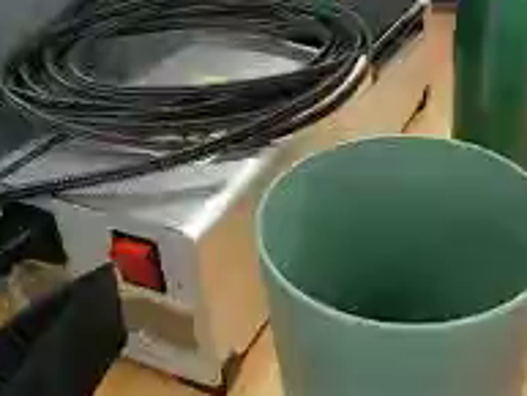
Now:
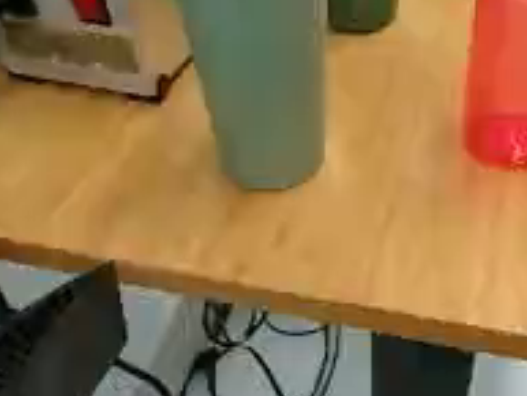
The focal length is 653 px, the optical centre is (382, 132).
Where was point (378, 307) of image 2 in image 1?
out of view
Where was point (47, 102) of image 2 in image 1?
hidden
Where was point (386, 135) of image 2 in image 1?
out of view
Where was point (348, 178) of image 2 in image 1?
out of view
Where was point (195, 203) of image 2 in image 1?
out of view
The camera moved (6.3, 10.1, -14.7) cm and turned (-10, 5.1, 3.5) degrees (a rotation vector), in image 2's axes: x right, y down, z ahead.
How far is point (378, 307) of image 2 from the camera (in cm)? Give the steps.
Match in image 1: out of view, so can't triangulate
Estimated depth ≈ 35.0 cm
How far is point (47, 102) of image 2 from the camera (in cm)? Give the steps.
Match in image 1: hidden, so can't triangulate
Estimated depth ≈ 48.6 cm
